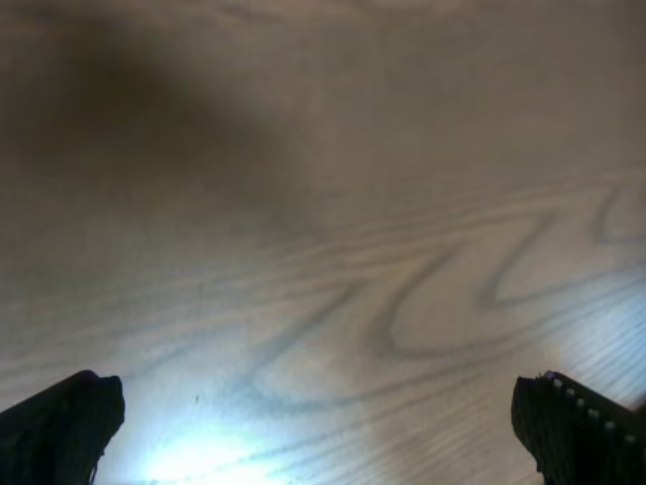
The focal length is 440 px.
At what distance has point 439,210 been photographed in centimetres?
32.4

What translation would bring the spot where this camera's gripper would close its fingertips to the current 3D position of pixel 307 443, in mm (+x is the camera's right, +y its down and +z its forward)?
(-8, 91, 175)

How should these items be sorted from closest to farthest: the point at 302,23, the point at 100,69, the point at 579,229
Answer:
1. the point at 100,69
2. the point at 302,23
3. the point at 579,229

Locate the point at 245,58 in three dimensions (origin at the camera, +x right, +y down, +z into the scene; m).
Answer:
(-0.049, -0.116, 0.275)

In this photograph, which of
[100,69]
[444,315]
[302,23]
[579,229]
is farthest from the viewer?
[579,229]

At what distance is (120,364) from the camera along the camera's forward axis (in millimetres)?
233

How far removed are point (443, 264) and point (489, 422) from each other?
12.3 centimetres

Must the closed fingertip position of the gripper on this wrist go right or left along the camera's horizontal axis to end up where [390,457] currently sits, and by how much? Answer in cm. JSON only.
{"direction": "right", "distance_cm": 4.7}

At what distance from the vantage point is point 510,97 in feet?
1.195

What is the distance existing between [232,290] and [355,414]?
0.115 meters

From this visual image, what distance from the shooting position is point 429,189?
32.3cm

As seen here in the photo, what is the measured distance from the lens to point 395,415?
11.63 inches

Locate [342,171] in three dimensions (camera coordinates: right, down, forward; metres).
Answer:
(0.013, -0.047, 0.295)

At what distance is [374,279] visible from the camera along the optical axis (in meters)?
0.298

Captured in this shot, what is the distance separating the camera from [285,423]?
0.266 meters

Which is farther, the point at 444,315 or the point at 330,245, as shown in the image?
the point at 444,315

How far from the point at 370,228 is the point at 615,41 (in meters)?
0.343

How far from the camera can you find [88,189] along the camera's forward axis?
234mm

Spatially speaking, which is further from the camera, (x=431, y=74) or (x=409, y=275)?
(x=431, y=74)

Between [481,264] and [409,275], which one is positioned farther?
[481,264]

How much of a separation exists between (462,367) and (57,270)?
27.0 cm

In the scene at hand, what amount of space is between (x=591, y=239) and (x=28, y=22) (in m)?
0.441

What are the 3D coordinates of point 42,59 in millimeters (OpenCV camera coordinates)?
(-149, -97, 230)

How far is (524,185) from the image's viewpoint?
1.184 feet

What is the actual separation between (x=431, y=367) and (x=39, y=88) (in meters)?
0.295

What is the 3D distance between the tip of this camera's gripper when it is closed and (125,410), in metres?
0.181

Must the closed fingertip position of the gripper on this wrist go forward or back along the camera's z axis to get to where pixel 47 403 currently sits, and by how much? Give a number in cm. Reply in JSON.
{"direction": "back", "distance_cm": 1.8}
